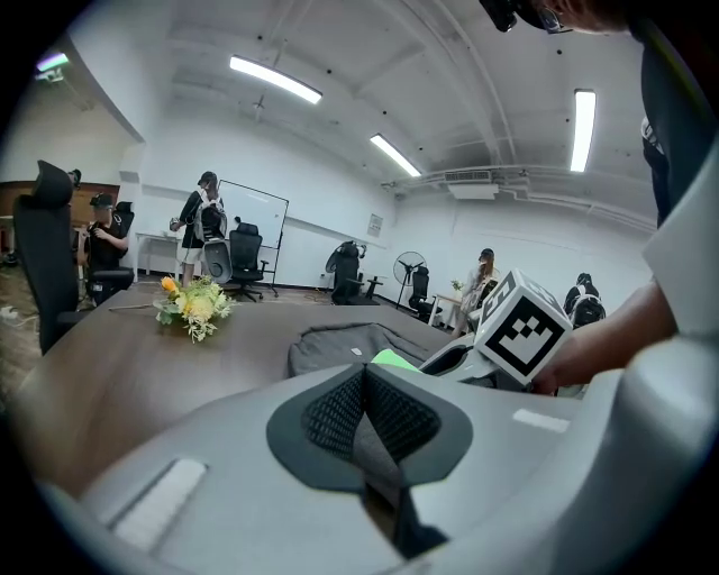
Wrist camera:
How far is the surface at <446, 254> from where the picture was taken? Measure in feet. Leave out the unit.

11.5

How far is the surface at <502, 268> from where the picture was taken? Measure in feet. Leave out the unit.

8.6

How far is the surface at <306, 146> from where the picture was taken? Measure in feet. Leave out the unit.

8.8

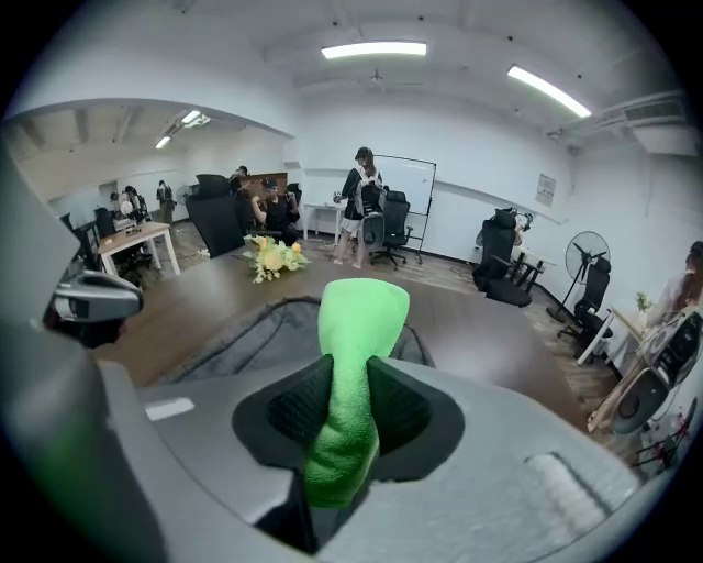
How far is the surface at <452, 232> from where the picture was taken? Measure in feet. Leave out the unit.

9.0

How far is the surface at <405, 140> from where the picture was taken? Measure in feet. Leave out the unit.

7.6

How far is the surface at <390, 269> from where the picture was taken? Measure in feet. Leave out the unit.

7.9

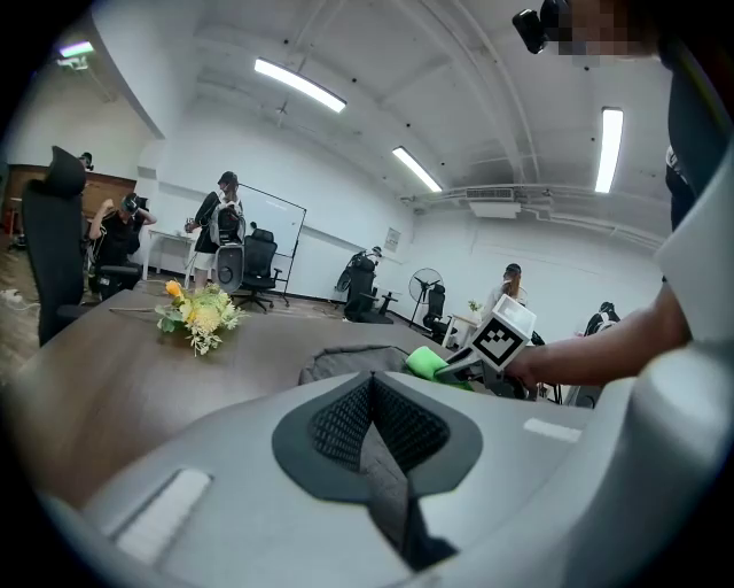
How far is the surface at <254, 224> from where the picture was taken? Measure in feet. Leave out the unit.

7.4

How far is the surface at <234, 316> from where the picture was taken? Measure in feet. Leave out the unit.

1.2

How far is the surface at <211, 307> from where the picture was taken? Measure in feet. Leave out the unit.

1.0

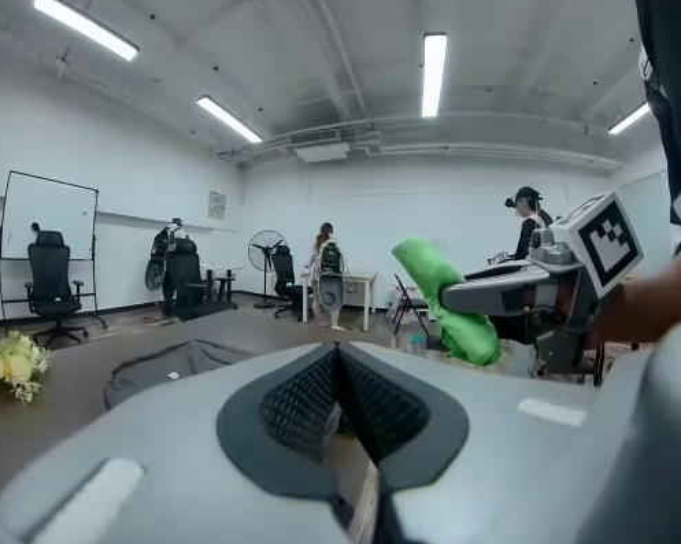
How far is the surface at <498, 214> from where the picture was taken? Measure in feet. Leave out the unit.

9.8

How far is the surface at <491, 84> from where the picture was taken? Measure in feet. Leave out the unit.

6.0

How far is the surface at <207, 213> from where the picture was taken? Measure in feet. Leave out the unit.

11.3

